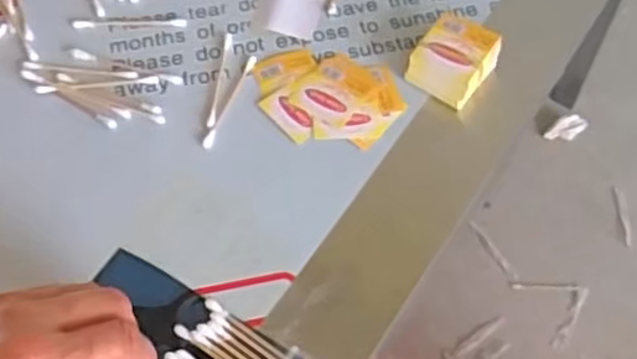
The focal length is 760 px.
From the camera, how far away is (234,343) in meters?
0.38

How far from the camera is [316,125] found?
0.45 metres

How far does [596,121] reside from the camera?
101.1 centimetres

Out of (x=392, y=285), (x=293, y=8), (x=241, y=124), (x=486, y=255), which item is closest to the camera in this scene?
(x=392, y=285)

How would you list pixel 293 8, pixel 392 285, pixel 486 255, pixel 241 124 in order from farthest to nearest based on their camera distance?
pixel 486 255 → pixel 293 8 → pixel 241 124 → pixel 392 285

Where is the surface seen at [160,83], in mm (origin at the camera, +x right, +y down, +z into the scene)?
(-98, -60, 475)

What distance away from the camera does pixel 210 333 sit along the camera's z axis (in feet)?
1.26

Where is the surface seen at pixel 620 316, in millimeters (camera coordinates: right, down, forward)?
(349, 158, 870)

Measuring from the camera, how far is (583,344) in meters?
0.86

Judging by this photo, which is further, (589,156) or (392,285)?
(589,156)

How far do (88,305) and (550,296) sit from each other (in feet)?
2.18

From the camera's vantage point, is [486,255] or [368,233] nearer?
[368,233]

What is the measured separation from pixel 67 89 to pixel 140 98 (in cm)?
4.5

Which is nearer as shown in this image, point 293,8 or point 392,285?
point 392,285

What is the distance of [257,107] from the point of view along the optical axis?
0.46 meters

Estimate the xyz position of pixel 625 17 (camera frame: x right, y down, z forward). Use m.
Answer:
(0.452, -0.238, 1.115)

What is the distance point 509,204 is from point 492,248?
67 mm

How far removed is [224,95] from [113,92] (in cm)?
6.8

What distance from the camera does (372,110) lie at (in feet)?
1.50

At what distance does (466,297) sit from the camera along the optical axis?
0.88 metres

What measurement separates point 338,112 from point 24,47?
208 mm

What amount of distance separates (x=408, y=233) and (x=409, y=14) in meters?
0.17

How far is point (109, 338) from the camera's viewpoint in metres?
0.33
